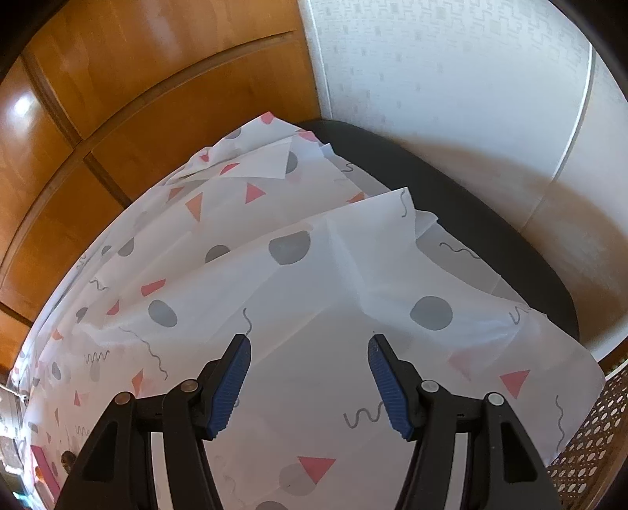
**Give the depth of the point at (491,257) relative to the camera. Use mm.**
The camera is separated from the point at (491,257) by 194 mm.

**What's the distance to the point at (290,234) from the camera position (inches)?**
Seen from the camera, the point at (290,234) lies at a depth of 6.8 in.

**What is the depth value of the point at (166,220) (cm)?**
The range from the camera to the point at (166,220) is 25.0 cm.

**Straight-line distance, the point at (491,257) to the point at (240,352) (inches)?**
The distance from the point at (491,257) to the point at (240,352) is 9.5 in.

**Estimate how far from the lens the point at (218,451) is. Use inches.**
Relative to the camera, the point at (218,451) sits at a depth of 6.0 in.

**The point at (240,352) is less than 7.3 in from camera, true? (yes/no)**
yes

